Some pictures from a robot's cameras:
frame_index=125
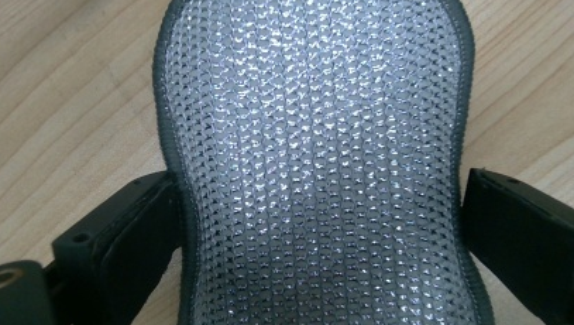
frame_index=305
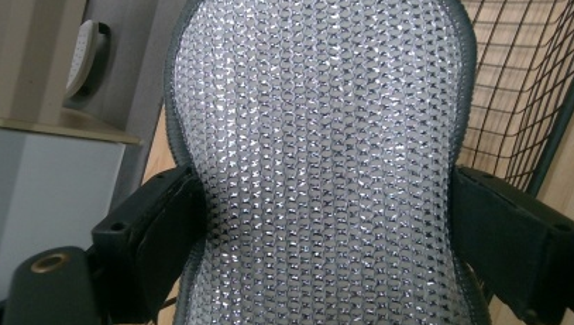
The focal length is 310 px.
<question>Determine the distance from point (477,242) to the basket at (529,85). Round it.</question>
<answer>15 cm</answer>
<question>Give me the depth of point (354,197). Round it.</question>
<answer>8 cm</answer>
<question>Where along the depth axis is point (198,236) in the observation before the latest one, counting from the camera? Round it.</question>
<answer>8 cm</answer>
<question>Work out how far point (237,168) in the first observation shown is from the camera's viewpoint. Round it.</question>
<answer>8 cm</answer>
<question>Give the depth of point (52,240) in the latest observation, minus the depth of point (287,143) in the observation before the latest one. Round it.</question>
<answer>107 cm</answer>
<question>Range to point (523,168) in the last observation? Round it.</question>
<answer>17 cm</answer>
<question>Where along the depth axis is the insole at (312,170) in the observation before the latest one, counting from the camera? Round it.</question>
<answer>8 cm</answer>
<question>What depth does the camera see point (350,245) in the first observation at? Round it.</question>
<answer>8 cm</answer>
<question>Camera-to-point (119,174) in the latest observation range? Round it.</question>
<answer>125 cm</answer>
